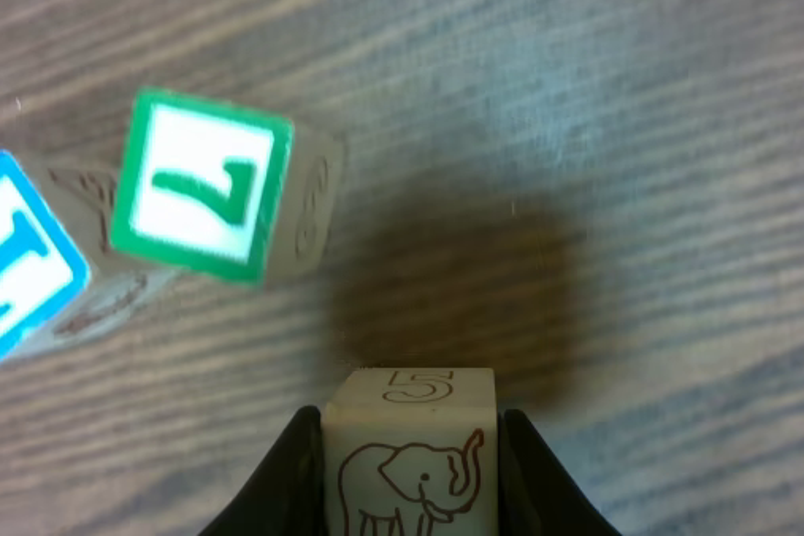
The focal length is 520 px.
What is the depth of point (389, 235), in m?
0.115
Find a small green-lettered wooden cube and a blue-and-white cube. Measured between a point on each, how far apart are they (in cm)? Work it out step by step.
Small green-lettered wooden cube: at (210, 165), depth ~ 8.7 cm
Blue-and-white cube: at (24, 275), depth ~ 9.3 cm
Gap across the image ~ 4.1 cm
Depth gap = 9.3 - 8.7 = 0.6 cm
Straight-line distance = sqrt(gap across the image**2 + depth gap**2) = sqrt(4.1**2 + 0.6**2) = 4.1 cm
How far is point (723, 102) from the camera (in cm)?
10.5
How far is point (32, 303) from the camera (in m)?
0.093
